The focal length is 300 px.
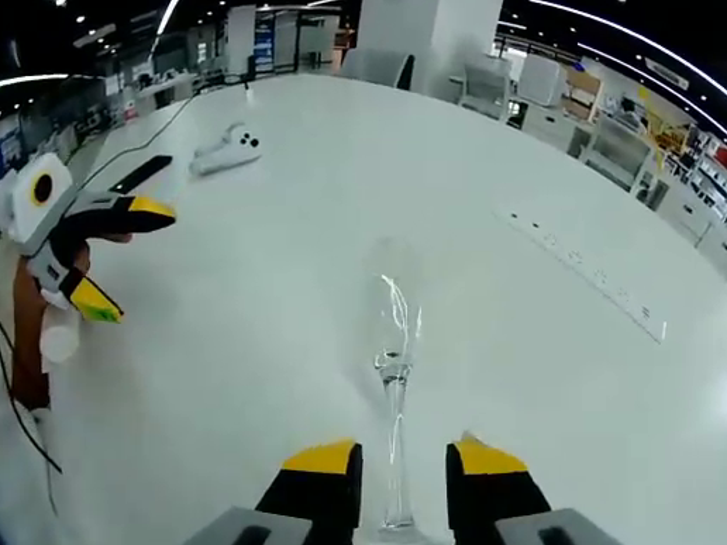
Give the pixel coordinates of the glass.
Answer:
[398, 420]

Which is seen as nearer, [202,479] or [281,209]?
[202,479]

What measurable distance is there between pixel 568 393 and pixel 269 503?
24.7 cm

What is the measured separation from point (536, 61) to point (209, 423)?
8.228 feet

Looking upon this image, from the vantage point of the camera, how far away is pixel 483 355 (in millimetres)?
226

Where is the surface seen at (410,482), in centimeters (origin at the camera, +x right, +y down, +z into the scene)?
(2.7, 13.5, 15.5)

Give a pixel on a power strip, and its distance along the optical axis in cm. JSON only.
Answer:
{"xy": [588, 275], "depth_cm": 30.9}

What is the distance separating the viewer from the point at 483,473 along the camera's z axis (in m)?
0.067

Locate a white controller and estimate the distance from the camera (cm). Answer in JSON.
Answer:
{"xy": [227, 149], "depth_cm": 43.3}

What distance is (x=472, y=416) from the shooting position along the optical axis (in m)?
0.189

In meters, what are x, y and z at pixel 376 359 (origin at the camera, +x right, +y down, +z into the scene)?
(0.010, 0.067, 0.223)

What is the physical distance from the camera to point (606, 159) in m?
1.412

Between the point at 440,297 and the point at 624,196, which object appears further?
the point at 624,196

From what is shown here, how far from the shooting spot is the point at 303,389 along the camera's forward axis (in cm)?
20.3

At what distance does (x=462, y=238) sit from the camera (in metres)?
0.340

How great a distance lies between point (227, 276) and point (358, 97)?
88.3 centimetres

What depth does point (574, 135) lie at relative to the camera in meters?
1.573

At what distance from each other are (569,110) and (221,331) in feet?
9.121

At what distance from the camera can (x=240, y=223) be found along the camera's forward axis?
348 millimetres

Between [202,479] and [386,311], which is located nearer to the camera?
[202,479]
